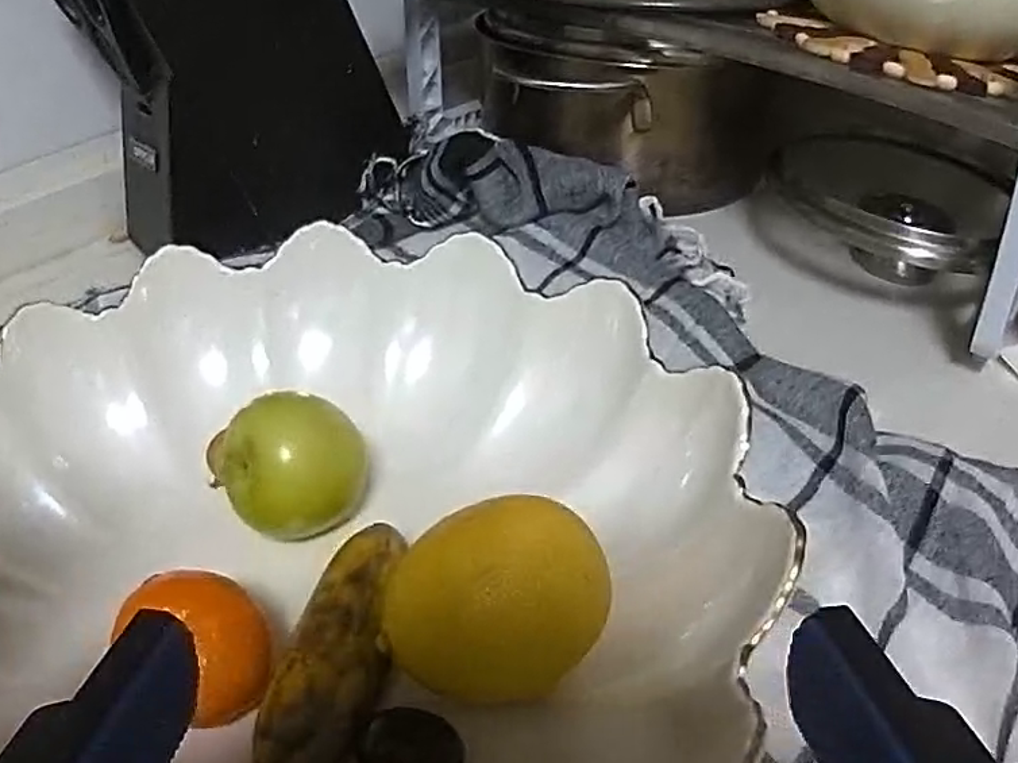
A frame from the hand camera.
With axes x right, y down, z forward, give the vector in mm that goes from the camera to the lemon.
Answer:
2, 52, 198
